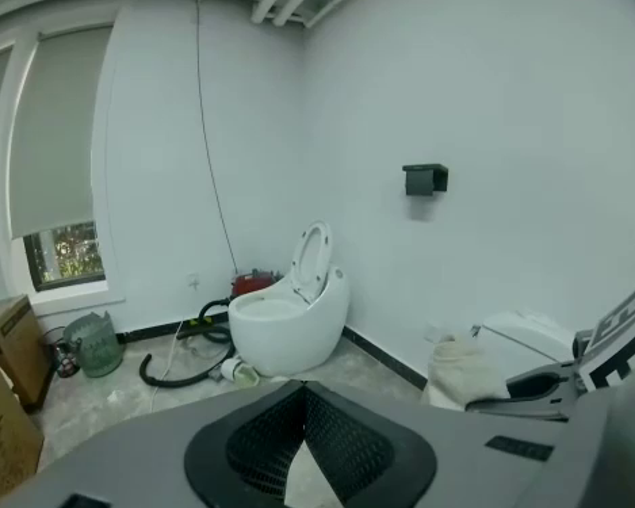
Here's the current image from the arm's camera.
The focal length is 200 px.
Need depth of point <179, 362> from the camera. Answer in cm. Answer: Looks like 102.5 centimetres.
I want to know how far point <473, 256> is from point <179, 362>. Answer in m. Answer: ~1.718 metres
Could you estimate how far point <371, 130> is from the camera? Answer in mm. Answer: Maybe 1109 millimetres.
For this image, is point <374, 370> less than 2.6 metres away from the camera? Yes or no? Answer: Yes
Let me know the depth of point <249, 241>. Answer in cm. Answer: Depth: 159.4 centimetres.
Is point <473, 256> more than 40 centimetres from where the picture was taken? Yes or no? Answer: Yes
